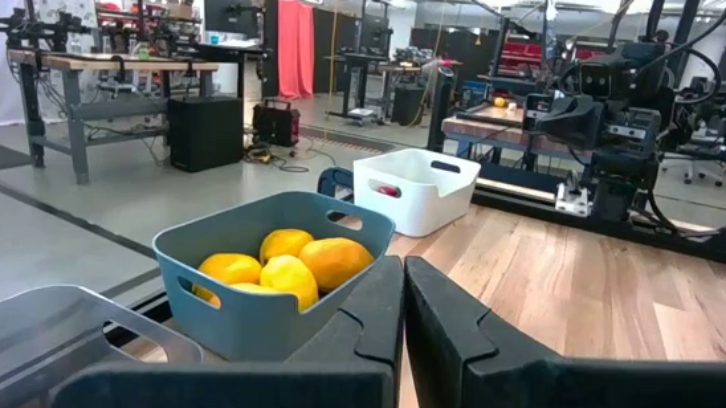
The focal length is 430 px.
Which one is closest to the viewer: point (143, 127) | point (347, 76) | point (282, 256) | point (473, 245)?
point (282, 256)

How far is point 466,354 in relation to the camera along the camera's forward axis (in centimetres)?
6.1

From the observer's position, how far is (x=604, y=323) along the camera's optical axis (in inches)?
17.28

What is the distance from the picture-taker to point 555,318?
439 millimetres

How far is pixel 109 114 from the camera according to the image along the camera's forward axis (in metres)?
3.314

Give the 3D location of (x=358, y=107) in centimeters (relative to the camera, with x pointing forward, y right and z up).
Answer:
(556.8, -5.8, 124.4)

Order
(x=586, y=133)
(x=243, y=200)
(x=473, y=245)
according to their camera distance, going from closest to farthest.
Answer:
1. (x=586, y=133)
2. (x=473, y=245)
3. (x=243, y=200)

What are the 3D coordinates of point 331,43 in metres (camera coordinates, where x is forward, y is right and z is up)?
(5.192, -0.376, 1.949)

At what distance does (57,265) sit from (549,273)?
7.560 feet

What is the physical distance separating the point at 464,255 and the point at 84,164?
11.191 ft

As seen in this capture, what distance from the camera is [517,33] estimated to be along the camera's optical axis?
332.3 centimetres

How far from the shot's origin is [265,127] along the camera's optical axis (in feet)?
14.442

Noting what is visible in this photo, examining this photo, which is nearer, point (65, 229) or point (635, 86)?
point (635, 86)

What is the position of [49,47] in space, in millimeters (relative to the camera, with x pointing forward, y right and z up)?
(3273, -2398, 1202)

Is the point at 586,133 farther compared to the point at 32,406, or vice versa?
the point at 586,133

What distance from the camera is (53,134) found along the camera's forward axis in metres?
3.623

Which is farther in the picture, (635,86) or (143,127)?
(143,127)

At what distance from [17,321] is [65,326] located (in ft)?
0.083

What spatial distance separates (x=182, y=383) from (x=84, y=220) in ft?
9.820

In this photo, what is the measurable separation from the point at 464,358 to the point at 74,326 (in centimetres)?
30.7

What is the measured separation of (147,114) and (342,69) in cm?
261.4

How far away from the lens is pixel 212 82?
12.520 ft

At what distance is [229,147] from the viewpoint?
3787 millimetres
